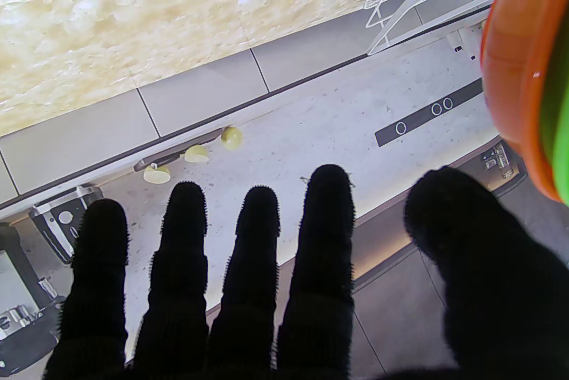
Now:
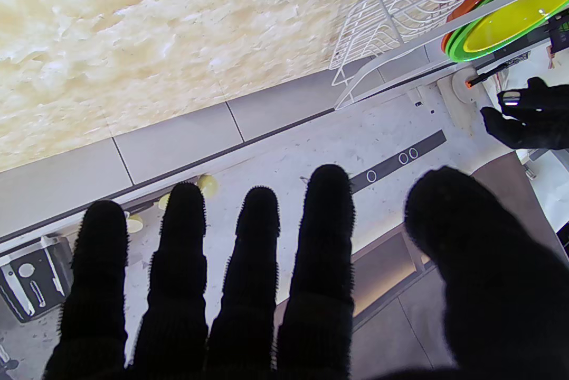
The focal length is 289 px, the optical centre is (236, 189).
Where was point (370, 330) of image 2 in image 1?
[389, 278]
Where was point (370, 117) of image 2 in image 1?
[403, 64]
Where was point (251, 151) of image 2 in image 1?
[276, 102]
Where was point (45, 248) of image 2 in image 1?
[81, 197]
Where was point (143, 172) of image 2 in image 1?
[168, 122]
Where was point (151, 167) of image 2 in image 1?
[177, 118]
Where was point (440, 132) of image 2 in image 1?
[479, 80]
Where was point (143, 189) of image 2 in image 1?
[169, 141]
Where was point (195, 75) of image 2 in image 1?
[222, 16]
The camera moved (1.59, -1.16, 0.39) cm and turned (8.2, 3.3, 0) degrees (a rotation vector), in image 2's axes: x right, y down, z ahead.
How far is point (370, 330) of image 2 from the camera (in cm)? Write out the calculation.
In image 1: (389, 278)
Lens distortion: small
Corrected for the turn = (389, 278) rotated by (-8.2, -3.3, 0) degrees = (376, 322)
Shift in y = 322 - 330 = -8 px, too small to triangulate
Depth ~ 67.5 cm
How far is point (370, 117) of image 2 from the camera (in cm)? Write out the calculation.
In image 1: (403, 64)
Lens distortion: small
Corrected for the turn = (403, 64) rotated by (-8.2, -3.3, 0) degrees = (374, 113)
Shift in x = 374 - 370 = 4 px, too small to triangulate
Depth ~ 74.6 cm
